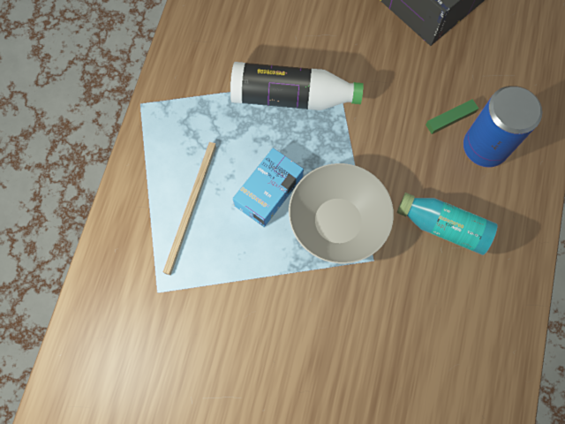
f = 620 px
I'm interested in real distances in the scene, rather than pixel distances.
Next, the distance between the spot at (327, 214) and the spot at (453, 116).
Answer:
Roughly 23.2 cm.
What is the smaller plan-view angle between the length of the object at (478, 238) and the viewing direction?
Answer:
Roughly 67 deg.
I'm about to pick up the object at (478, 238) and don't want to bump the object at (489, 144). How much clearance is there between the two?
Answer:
Roughly 8.0 cm.
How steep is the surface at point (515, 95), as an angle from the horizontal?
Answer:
Roughly 0 deg.
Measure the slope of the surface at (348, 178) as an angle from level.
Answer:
Roughly 47 deg.
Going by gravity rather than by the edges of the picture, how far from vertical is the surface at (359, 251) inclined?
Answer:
Roughly 42 deg.
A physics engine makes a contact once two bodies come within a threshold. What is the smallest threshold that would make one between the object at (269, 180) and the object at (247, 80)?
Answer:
Roughly 6.8 cm.
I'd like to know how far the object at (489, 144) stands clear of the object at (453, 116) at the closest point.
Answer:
Roughly 1.8 cm.
